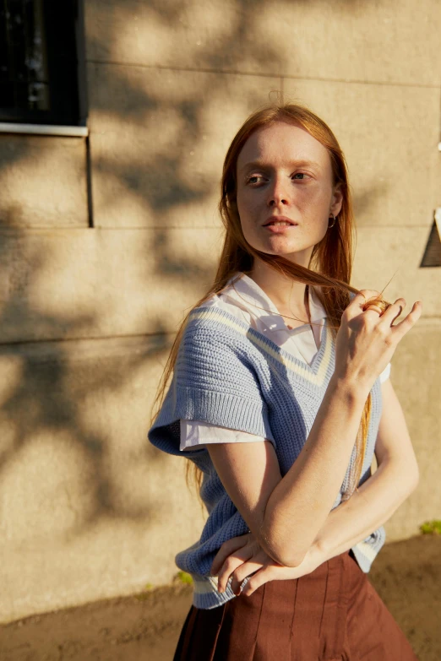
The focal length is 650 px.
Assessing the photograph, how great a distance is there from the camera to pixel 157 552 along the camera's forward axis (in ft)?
11.3

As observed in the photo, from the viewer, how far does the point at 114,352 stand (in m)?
3.21

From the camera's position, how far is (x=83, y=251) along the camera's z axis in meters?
3.12

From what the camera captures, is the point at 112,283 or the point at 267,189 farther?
the point at 112,283

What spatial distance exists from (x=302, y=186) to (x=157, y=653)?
2404 millimetres

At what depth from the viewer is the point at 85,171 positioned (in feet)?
10.3

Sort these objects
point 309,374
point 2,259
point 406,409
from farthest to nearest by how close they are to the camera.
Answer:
1. point 406,409
2. point 2,259
3. point 309,374

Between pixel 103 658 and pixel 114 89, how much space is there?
2662mm

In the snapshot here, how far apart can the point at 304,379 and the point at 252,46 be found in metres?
2.35

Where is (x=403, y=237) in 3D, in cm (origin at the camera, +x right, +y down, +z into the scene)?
(105, -53, 374)

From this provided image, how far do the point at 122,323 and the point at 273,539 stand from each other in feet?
6.65

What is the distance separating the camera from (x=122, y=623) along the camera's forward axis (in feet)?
10.6

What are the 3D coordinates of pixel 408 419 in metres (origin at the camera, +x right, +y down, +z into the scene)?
(1.12, 0.53, 3.86)

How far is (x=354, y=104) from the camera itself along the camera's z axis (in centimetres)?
352

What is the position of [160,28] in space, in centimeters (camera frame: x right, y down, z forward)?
(-29, -146, 313)

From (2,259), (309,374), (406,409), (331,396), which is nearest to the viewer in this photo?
(331,396)

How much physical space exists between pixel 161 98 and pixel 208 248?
77cm

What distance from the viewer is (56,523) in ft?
10.6

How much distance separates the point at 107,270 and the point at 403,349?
1766 mm

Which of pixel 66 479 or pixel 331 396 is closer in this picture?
pixel 331 396

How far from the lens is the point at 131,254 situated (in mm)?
3215

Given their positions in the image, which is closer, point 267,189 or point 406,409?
point 267,189

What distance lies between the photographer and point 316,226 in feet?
5.50
